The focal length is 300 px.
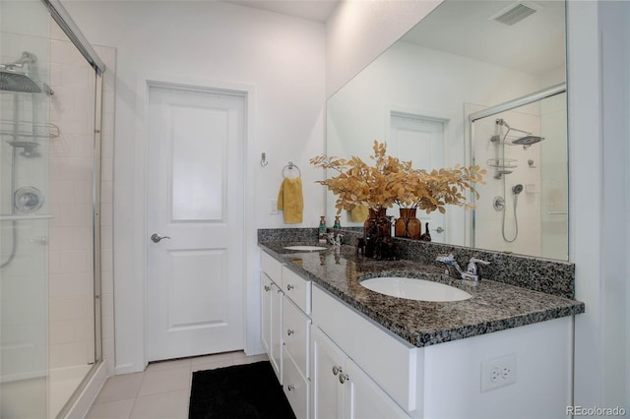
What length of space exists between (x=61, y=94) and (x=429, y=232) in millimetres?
2237

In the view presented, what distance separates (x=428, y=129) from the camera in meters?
1.45

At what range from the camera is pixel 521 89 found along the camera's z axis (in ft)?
3.35

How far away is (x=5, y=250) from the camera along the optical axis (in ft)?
3.78

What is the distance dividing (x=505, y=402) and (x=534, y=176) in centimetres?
67

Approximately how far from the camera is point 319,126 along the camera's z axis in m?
2.48

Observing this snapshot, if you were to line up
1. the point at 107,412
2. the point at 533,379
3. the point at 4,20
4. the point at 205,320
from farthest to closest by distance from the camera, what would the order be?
the point at 205,320 > the point at 107,412 > the point at 4,20 > the point at 533,379

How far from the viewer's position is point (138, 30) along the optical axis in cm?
206

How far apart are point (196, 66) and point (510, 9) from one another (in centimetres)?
194

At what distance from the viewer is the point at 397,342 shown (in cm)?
69

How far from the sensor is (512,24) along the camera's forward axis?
3.47 feet

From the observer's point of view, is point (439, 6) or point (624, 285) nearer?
point (624, 285)

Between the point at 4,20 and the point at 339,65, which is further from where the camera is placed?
the point at 339,65

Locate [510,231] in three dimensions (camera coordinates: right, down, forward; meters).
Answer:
(0.69, 0.08, 1.06)

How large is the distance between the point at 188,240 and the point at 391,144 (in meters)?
1.56

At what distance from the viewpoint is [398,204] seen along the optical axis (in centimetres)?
157

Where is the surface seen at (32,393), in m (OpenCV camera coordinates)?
(-1.18, 0.77, 1.26)

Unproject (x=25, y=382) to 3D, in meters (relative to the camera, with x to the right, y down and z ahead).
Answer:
(-1.18, 0.71, 1.23)

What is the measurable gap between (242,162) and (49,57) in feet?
3.92

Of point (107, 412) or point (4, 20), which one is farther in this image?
point (107, 412)

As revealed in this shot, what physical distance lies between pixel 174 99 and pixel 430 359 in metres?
2.30

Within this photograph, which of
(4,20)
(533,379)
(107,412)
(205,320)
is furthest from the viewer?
(205,320)

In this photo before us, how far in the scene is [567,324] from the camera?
83cm
